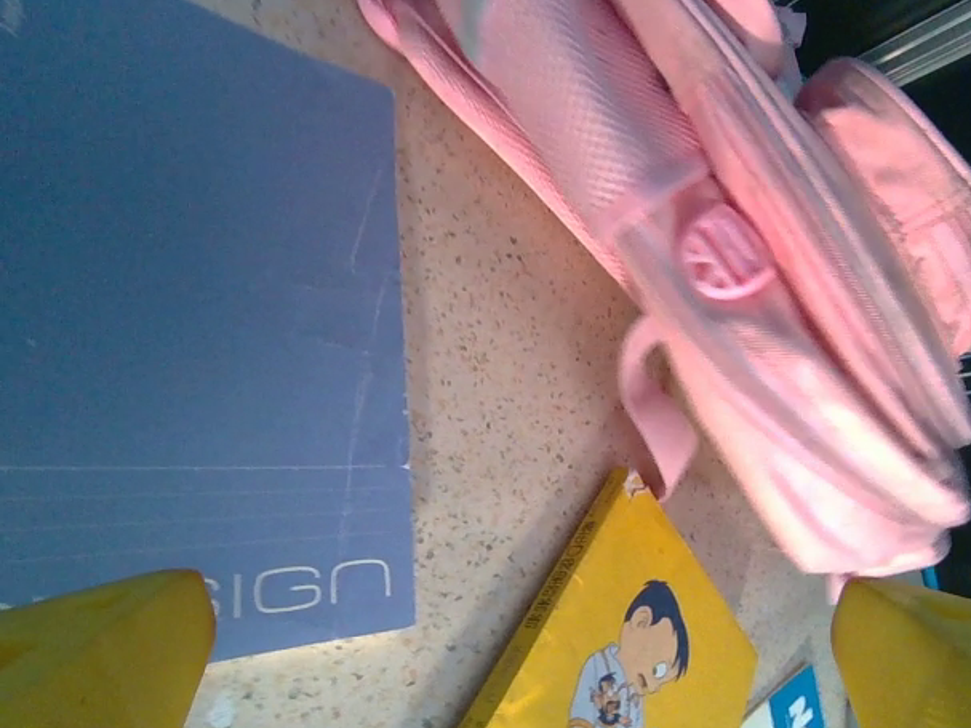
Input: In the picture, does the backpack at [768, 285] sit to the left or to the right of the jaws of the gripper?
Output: Right.
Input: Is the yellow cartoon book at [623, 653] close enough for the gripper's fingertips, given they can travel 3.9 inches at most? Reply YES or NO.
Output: NO.
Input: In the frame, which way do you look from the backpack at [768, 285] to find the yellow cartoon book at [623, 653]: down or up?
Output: Down.
